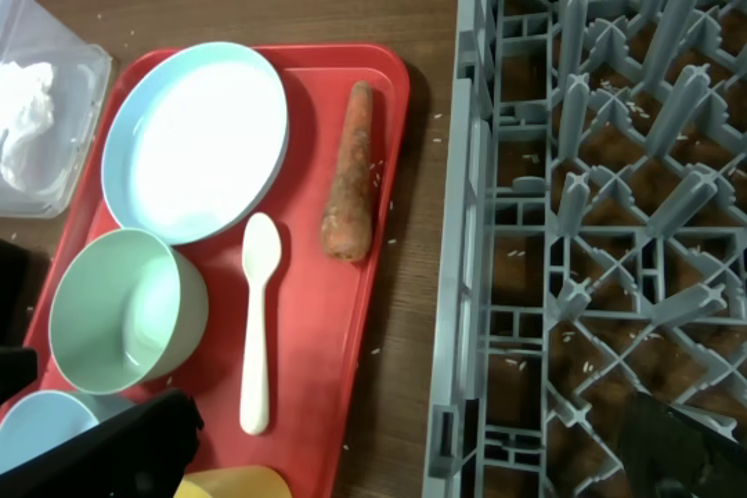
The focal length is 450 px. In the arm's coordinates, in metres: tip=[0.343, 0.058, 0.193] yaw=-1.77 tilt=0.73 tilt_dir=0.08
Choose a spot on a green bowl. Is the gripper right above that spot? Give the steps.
Green bowl: pixel (130, 305)
Going straight down, the gripper lands at: (472, 390)
Error right in the picture ≈ -0.286 m
Error up in the picture ≈ 0.059 m
Picture right, in the arm's axes = (cos(yaw), sin(yaw)) = (cos(-1.77), sin(-1.77)) = (-0.198, -0.980)
Picture up, in the arm's axes = (-sin(yaw), cos(yaw)) = (0.980, -0.198)
Move = error right * picture right + error up * picture up = -0.286 * (-0.198, -0.980) + 0.059 * (0.980, -0.198) = (0.114, 0.269) m
Goal = tip + move = (0.343, 0.058) + (0.114, 0.269) = (0.457, 0.327) m
Distance to move = sqrt(0.114^2 + 0.269^2) = 0.292 m
Lined up (within 0.02 m)? 0.292 >= 0.02, so no
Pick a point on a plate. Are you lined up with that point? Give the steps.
Plate: pixel (195, 145)
Going straight down, the gripper lands at: (472, 390)
Error right in the picture ≈ -0.241 m
Error up in the picture ≈ 0.197 m
Picture right, in the arm's axes = (cos(yaw), sin(yaw)) = (cos(-1.77), sin(-1.77)) = (-0.198, -0.980)
Picture up, in the arm's axes = (-sin(yaw), cos(yaw)) = (0.980, -0.198)
Move = error right * picture right + error up * picture up = -0.241 * (-0.198, -0.980) + 0.197 * (0.980, -0.198) = (0.241, 0.197) m
Goal = tip + move = (0.343, 0.058) + (0.241, 0.197) = (0.584, 0.255) m
Distance to move = sqrt(0.241^2 + 0.197^2) = 0.311 m
Lined up (within 0.02 m)? 0.311 >= 0.02, so no
